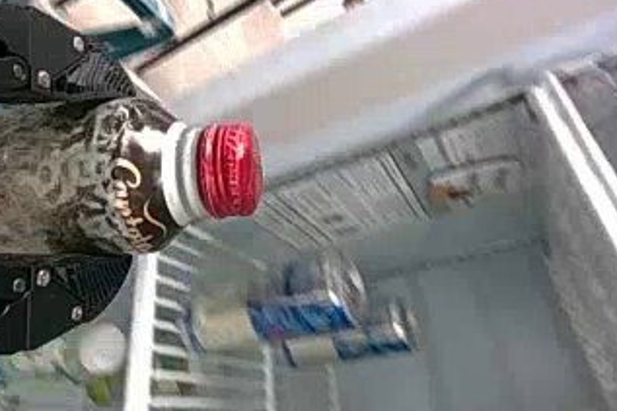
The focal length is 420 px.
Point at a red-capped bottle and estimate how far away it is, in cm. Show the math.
Position in the image: (71, 178)
Opposite edges: (86, 106), (89, 252)
Span in the image = √((89 − 86)² + (252 − 106)²) = 146 px
True span ≈ 4.9 cm
Depth = focal length × true span ÷ span in the image = 420 × 4.9 ÷ 146 = 14.1 cm
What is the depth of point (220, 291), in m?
0.313
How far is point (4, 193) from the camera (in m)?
0.137
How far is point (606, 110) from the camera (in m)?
0.241
